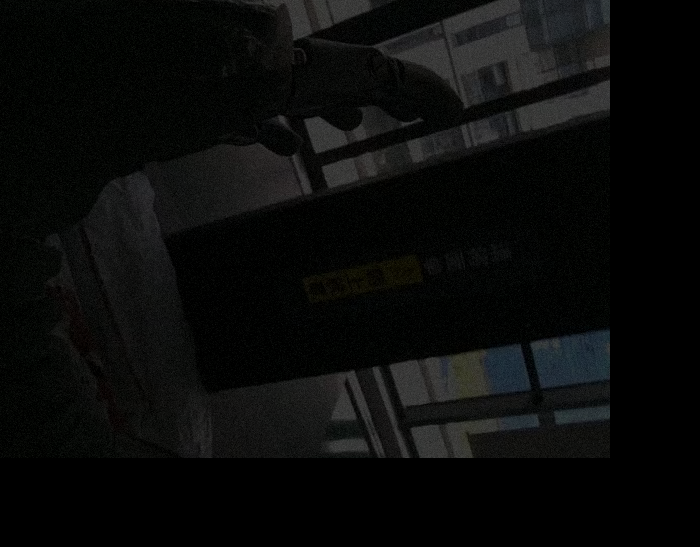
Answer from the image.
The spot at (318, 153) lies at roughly eighty-six inches from the camera.
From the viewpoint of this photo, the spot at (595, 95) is sixty-six inches away.
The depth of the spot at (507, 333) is eleven inches.
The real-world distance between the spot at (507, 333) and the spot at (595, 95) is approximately seventy-three inches.
